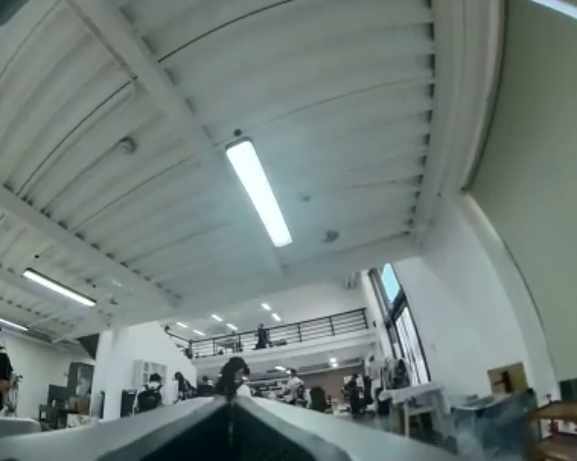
Would you say the spot at (283, 233) lies more than 3.8 m from where the camera is? True or false?
Answer:
false
Distance from camera: which is greater, the spot at (388, 198) or the spot at (163, 230)?
Answer:
the spot at (388, 198)
Report the depth value at the spot at (347, 93).
Answer:
about 1.67 m
What's the camera depth reading for the spot at (401, 110)?
Answer:
about 1.84 m
